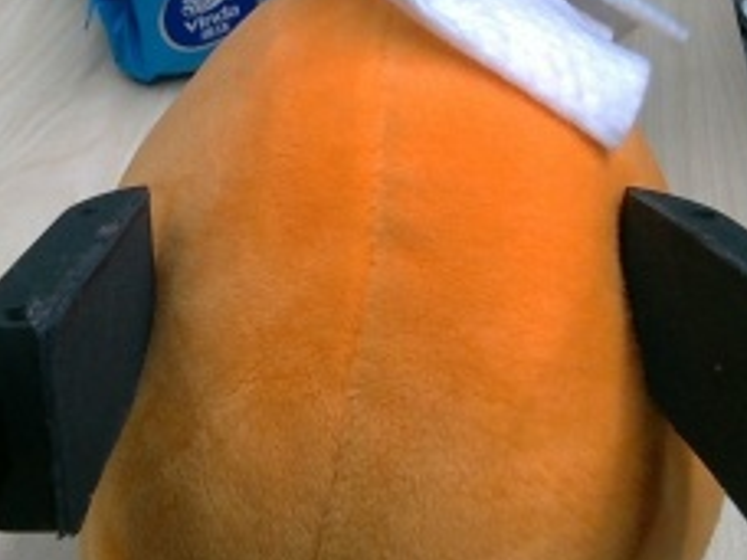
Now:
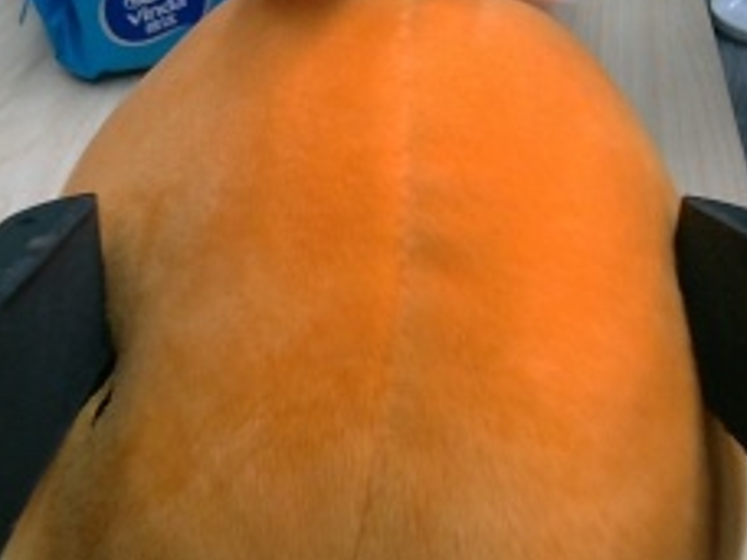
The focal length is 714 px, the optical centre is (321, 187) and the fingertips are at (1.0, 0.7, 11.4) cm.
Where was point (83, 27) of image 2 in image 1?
[143, 34]
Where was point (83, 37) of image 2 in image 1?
[143, 43]
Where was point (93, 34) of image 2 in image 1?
[152, 40]
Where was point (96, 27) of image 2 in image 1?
[155, 34]
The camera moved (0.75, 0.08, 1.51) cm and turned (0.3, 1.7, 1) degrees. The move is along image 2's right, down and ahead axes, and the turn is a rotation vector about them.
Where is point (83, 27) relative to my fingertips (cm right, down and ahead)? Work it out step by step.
Match in image 1: (143, 34)
Lens distortion: small
Without the rotation = (143, 34) rotated by (-0.3, -1.7, -1) degrees = (118, 40)
Shift in x = 118 - 83 = 35 px
Pixels from centre = 118 - 321 = -203 px
Depth = (focal length * move right - pixels from centre * move ahead) / shift = (714 * 0.75 - (-203) * 1.51) / 35 = (535.5 - (-306.53)) / 35 = 842.03 / 35 = 24.1 cm
Right of the camera = (x - centre x) * depth / focal length = (83 - 321) * 24.1 / 714 = -8.0 cm
Down from the camera = (y - centre y) * depth / focal length = (27 - 187) * 24.1 / 714 = -5.4 cm
From the fingertips = (right, down, depth) - fingertips = (-8.0, -5.4, 24.1) - (1.0, 0.7, 11.4) = (-9.0, -6.1, 12.7) cm
Between the fingers? no
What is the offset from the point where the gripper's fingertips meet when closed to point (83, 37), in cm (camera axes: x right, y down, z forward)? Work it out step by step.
Match in image 1: (143, 43)
Lens distortion: small
Without the rotation = (143, 43) rotated by (-0.3, -1.7, -1) degrees = (118, 49)
Shift in x = 118 - 83 = 35 px
Pixels from centre = 118 - 321 = -203 px
Depth = (focal length * move right - pixels from centre * move ahead) / shift = (714 * 0.75 - (-203) * 1.51) / 35 = (535.5 - (-306.53)) / 35 = 842.03 / 35 = 24.1 cm
Right of the camera = (x - centre x) * depth / focal length = (83 - 321) * 24.1 / 714 = -8.0 cm
Down from the camera = (y - centre y) * depth / focal length = (37 - 187) * 24.1 / 714 = -5.1 cm
From the fingertips = (right, down, depth) - fingertips = (-8.0, -5.1, 24.1) - (1.0, 0.7, 11.4) = (-9.0, -5.8, 12.7) cm
Between the fingers? no
